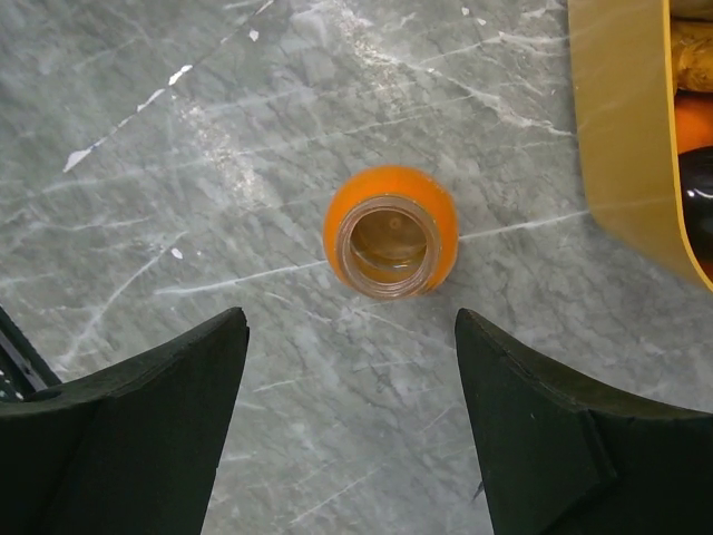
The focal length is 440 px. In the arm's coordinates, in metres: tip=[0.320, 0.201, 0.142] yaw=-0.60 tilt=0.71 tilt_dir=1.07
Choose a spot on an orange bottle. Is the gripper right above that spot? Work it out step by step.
Orange bottle: pixel (390, 234)
Spot straight below the gripper: (376, 260)
Error right in the picture ≈ 0.013 m
Error up in the picture ≈ 0.026 m
Picture right, in the arm's axes = (cos(yaw), sin(yaw)) = (cos(-0.60), sin(-0.60)) = (0.825, -0.565)
Picture up, in the arm's axes = (-sin(yaw), cos(yaw)) = (0.565, 0.825)
Move = error right × picture right + error up × picture up = 0.013 × (0.825, -0.565) + 0.026 × (0.565, 0.825) = (0.025, 0.014) m
Target = tip + move = (0.320, 0.201) + (0.025, 0.014) = (0.345, 0.215) m
Distance to move = √(0.025² + 0.014²) = 0.029 m
Lined up (within 0.02 m)? 0.029 ≥ 0.02, so no
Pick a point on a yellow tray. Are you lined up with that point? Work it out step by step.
Yellow tray: pixel (619, 36)
Spot straight below the gripper: (376, 260)
Error right in the picture ≈ 0.099 m
Error up in the picture ≈ 0.100 m
Picture right, in the arm's axes = (cos(yaw), sin(yaw)) = (cos(-0.60), sin(-0.60)) = (0.825, -0.565)
Picture up, in the arm's axes = (-sin(yaw), cos(yaw)) = (0.565, 0.825)
Move = error right × picture right + error up × picture up = 0.099 × (0.825, -0.565) + 0.100 × (0.565, 0.825) = (0.138, 0.027) m
Target = tip + move = (0.320, 0.201) + (0.138, 0.027) = (0.458, 0.228) m
Distance to move = √(0.138² + 0.027²) = 0.141 m
Lined up (within 0.02 m)? 0.141 ≥ 0.02, so no
